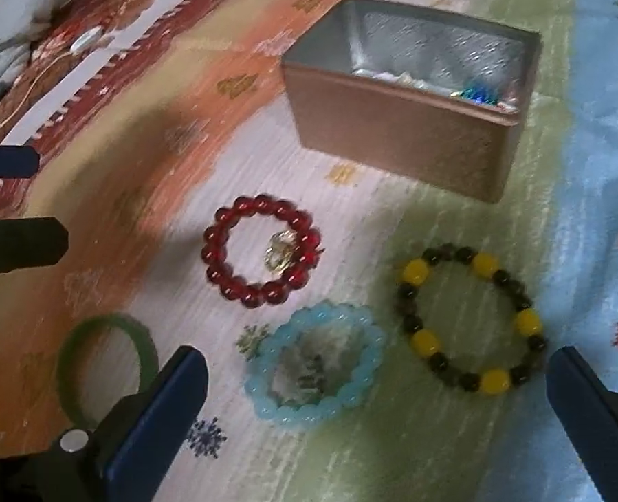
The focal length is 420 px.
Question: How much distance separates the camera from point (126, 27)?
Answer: approximately 47.3 centimetres

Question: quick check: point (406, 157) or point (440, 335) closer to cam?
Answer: point (440, 335)

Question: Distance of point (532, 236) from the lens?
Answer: approximately 21.5 centimetres

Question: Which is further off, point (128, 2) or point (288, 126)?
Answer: point (128, 2)

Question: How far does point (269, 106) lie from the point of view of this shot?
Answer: approximately 31.3 centimetres

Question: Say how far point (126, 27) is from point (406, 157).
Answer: approximately 45.8 centimetres

